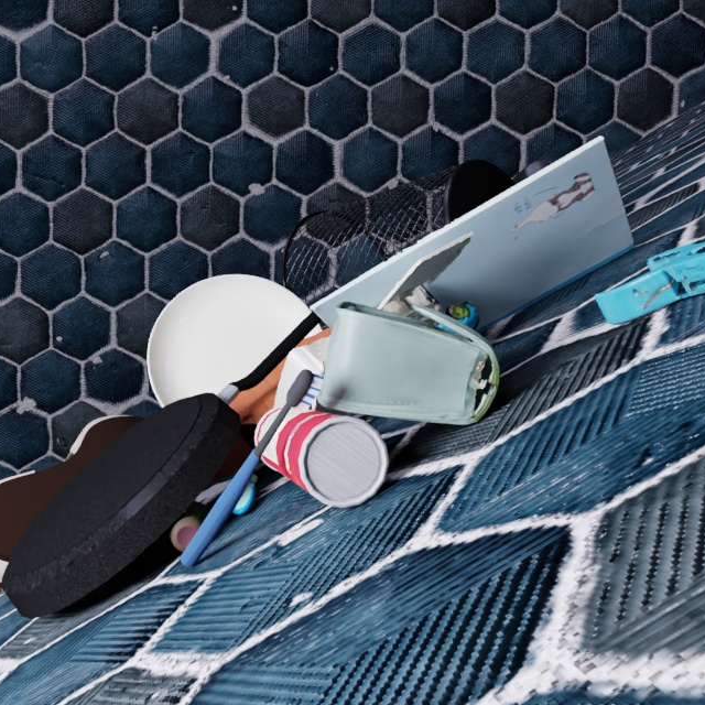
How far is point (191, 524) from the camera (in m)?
0.728
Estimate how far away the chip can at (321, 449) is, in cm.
65.6
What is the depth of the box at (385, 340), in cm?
77.3
